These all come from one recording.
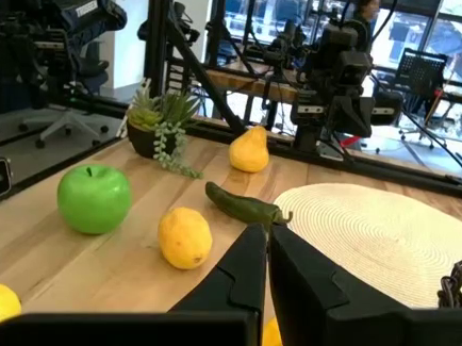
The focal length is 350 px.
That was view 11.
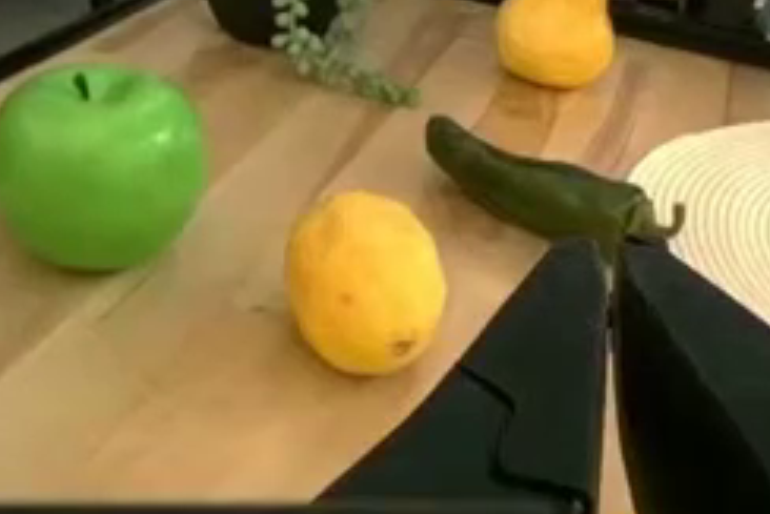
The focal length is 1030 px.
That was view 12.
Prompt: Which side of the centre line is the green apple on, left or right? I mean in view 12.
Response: Left.

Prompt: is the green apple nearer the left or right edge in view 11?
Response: Left.

